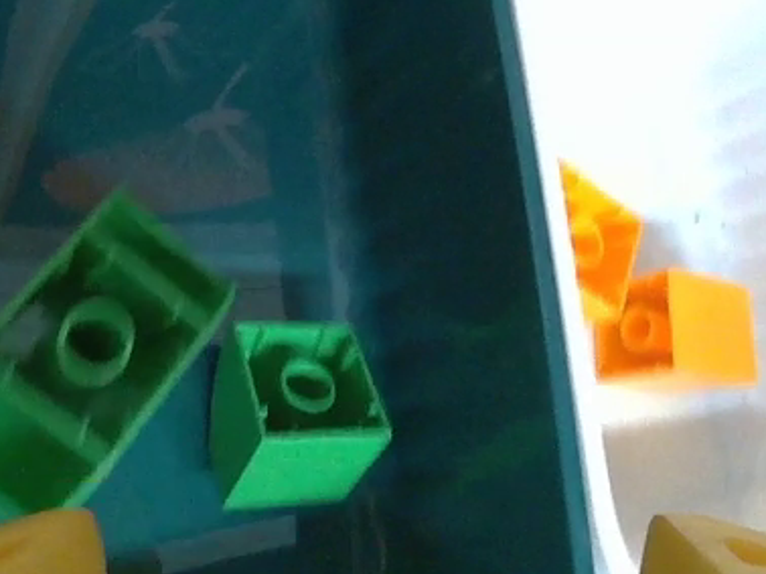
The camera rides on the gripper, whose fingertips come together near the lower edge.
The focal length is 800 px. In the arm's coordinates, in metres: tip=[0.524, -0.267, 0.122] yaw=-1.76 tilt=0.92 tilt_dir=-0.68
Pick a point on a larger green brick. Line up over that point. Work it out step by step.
Larger green brick: at (63, 347)
Spot straight below the gripper: (129, 537)
Offset right in the picture ≈ -0.026 m
Offset up in the picture ≈ 0.033 m
Picture right, in the arm's axes = (cos(yaw), sin(yaw)) = (cos(-1.76), sin(-1.76)) = (-0.188, -0.982)
Picture up, in the arm's axes = (-sin(yaw), cos(yaw)) = (0.982, -0.188)
Move = offset right × picture right + offset up × picture up = -0.026 × (-0.188, -0.982) + 0.033 × (0.982, -0.188) = (0.037, 0.019) m
New position = tip + move = (0.524, -0.267) + (0.037, 0.019) = (0.561, -0.248) m
Distance to move = √(0.037² + 0.019²) = 0.042 m
Lined up before moving (within 0.02 m)? 0.042 ≥ 0.02, so no
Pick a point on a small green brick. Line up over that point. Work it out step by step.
Small green brick: at (300, 414)
Spot straight below the gripper: (129, 537)
Offset right in the picture ≈ 0.028 m
Offset up in the picture ≈ 0.026 m
Picture right, in the arm's axes = (cos(yaw), sin(yaw)) = (cos(-1.76), sin(-1.76)) = (-0.188, -0.982)
Picture up, in the arm's axes = (-sin(yaw), cos(yaw)) = (0.982, -0.188)
Move = offset right × picture right + offset up × picture up = 0.028 × (-0.188, -0.982) + 0.026 × (0.982, -0.188) = (0.020, -0.032) m
New position = tip + move = (0.524, -0.267) + (0.020, -0.032) = (0.544, -0.299) m
Distance to move = √(0.020² + (-0.032)²) = 0.038 m
Lined up before moving (within 0.02 m)? 0.038 ≥ 0.02, so no
